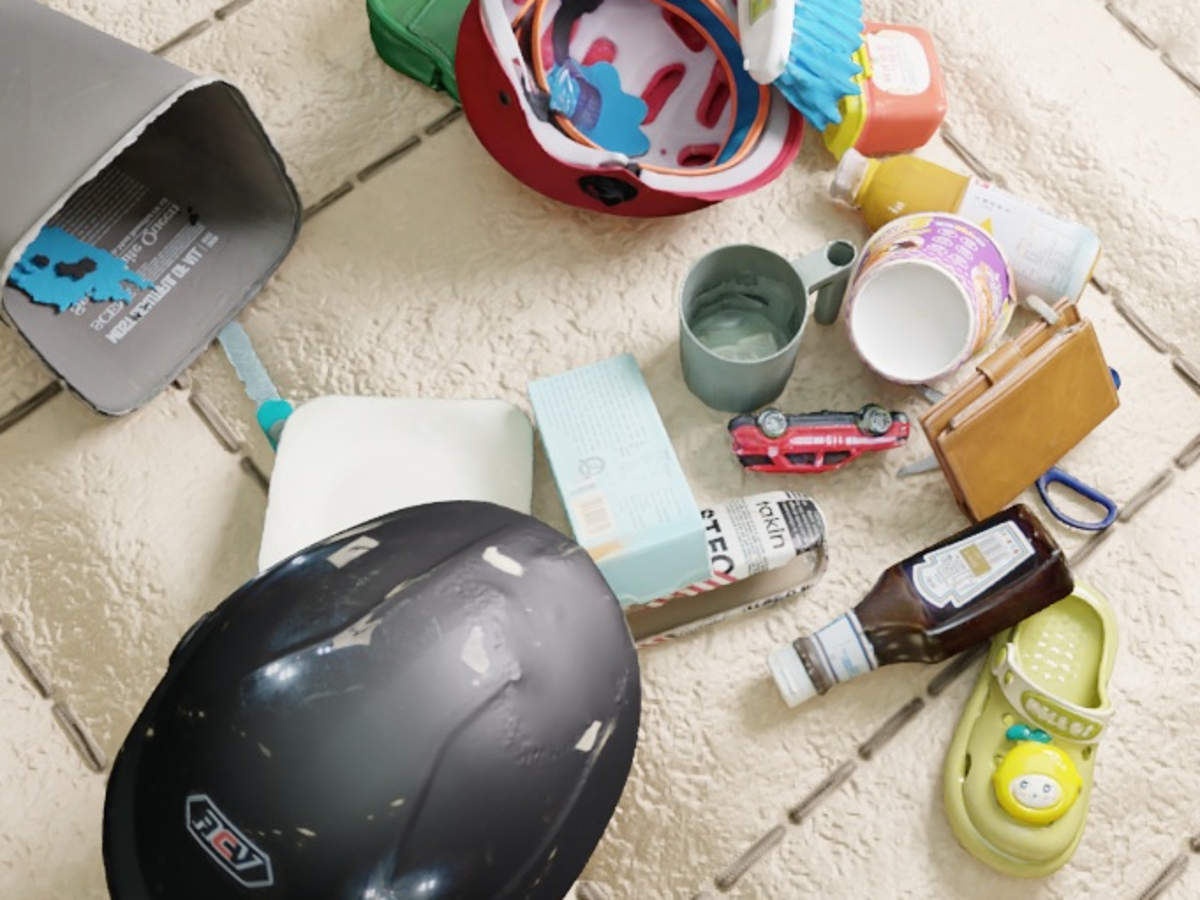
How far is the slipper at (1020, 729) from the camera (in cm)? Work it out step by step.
Opposite edges: (1078, 582), (1008, 874)
True size parallel to the image plane ≈ 18.4 cm
Size in the image = √((1078 − 1008)² + (874 − 582)²) = 300 px
Focal length ≈ 1620 px
Distance from the camera = focal length × true size / size in the image = 1620 × 18.4 / 300 = 99.4 cm
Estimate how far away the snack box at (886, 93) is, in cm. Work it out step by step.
Opposite edges: (884, 23), (884, 156)
True size parallel to the image plane ≈ 9.6 cm
Size in the image = 156 − 23 = 133 px
Distance from the camera = focal length × true size / size in the image = 1620 × 9.6 / 133 = 116.9 cm
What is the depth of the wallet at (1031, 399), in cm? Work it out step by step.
Opposite edges: (943, 476), (1099, 339)
True size parallel to the image plane ≈ 13.3 cm
Size in the image = √((1099 − 943)² + (476 − 339)²) = 208 px
Distance from the camera = focal length × true size / size in the image = 1620 × 13.3 / 208 = 103.6 cm
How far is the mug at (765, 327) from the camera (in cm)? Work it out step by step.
Opposite edges: (678, 311), (840, 311)
True size parallel to the image plane ≈ 10.7 cm
Size in the image = 840 − 678 = 162 px
Distance from the camera = focal length × true size / size in the image = 1620 × 10.7 / 162 = 107.0 cm
